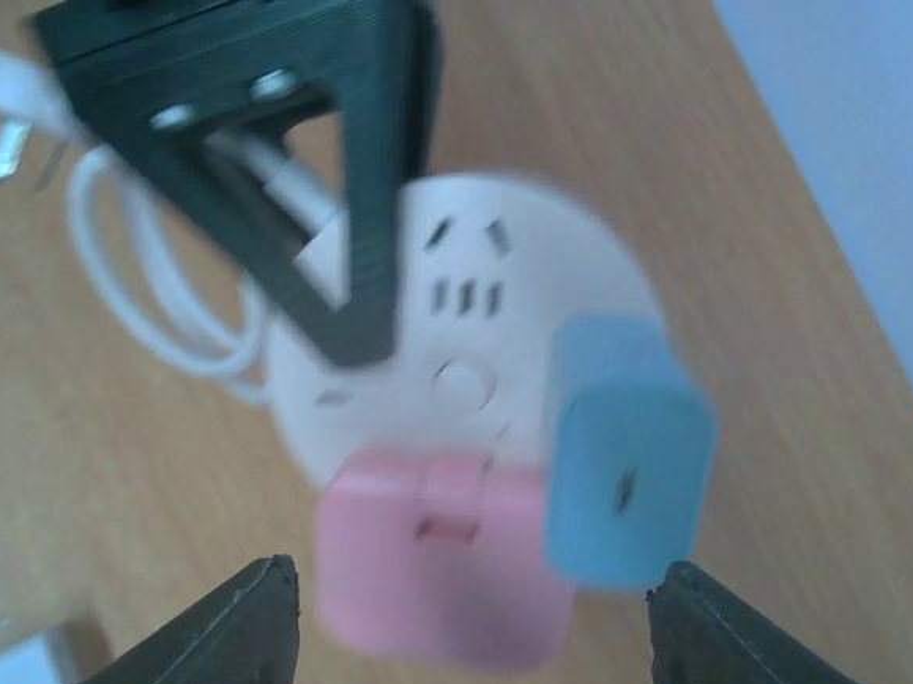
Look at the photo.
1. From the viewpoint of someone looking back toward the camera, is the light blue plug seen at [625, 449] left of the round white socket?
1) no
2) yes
2) yes
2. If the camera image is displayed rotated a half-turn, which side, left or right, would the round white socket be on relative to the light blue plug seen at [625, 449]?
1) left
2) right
2) right
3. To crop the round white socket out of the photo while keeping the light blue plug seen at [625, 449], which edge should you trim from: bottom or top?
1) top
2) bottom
1) top
